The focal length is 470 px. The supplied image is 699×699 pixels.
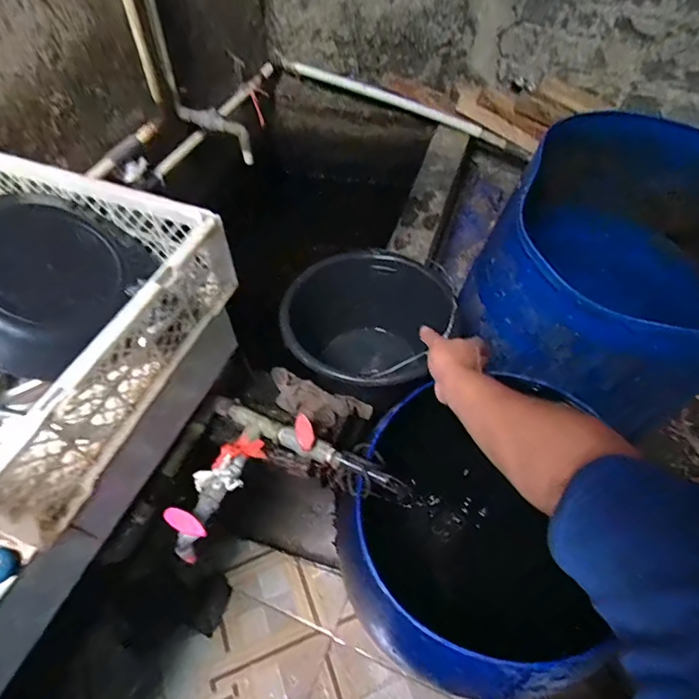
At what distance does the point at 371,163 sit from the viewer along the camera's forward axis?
1621mm

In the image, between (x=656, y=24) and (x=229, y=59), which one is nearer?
(x=656, y=24)

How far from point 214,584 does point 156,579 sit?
15.2cm

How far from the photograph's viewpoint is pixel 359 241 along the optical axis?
1.798 m

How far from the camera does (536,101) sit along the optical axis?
1350 millimetres

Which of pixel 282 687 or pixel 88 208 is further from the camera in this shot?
pixel 282 687

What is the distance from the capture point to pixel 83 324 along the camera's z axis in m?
0.574

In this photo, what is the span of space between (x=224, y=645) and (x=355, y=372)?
2.674ft

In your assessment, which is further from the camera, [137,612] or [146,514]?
[137,612]

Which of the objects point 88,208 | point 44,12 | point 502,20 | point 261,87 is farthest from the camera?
point 261,87

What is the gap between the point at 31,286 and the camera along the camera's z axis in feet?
1.803

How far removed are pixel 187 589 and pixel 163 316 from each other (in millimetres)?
987

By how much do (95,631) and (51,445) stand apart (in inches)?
38.22

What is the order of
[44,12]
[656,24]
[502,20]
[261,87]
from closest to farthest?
[44,12] → [656,24] → [502,20] → [261,87]

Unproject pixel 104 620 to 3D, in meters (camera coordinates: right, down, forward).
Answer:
(-0.612, 0.677, 1.169)

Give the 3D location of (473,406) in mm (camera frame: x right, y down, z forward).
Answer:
(141, 64, 533)

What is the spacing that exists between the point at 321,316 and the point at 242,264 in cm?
106.6

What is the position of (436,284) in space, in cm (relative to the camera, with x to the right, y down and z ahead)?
(15.5, -11.6, 83.3)

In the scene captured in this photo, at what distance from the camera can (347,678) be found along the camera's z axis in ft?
3.810

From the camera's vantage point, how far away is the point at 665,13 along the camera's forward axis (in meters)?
1.079

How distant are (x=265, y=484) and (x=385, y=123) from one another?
1.215 meters

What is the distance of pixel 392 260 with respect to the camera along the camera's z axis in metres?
0.860

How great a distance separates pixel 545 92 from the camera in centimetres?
133.6
